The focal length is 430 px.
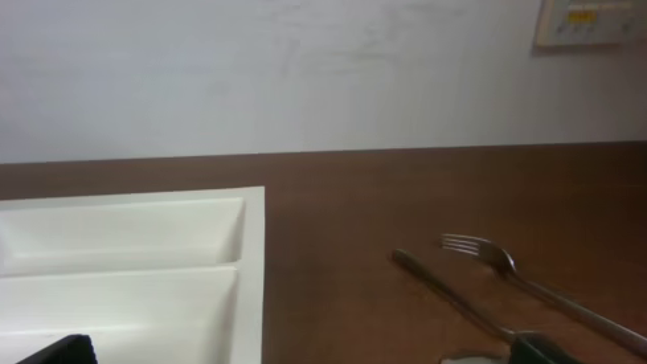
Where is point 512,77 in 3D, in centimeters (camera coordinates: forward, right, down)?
(59.4, 25.2, -13.9)

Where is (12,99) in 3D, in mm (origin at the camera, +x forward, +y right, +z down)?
(566, -429, -113)

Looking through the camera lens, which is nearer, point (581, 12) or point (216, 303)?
point (216, 303)

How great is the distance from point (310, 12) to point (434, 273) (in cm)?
35.1

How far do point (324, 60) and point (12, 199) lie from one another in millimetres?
428

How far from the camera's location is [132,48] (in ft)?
1.798

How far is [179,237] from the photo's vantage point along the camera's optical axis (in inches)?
16.00

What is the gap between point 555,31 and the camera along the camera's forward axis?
0.562 meters

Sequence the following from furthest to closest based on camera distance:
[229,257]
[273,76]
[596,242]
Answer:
[273,76] → [596,242] → [229,257]

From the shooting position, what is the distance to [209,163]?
59.1cm

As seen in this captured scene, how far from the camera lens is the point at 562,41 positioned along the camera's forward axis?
22.41 inches

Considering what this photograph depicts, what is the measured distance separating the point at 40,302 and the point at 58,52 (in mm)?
377

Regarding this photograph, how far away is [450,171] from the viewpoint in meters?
0.567

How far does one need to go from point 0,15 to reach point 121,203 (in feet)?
1.114

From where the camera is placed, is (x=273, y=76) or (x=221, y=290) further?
(x=273, y=76)

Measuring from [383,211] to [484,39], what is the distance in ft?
0.891

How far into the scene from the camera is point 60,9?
1.711ft

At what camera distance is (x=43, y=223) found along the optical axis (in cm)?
38.6

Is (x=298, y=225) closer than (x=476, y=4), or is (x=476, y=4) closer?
(x=298, y=225)

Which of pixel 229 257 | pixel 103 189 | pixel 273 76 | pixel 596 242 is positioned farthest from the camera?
pixel 273 76

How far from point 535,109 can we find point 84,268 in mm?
594

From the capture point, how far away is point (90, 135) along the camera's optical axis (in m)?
0.596

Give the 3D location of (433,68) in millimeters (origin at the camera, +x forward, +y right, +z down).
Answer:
(582, 144, -149)
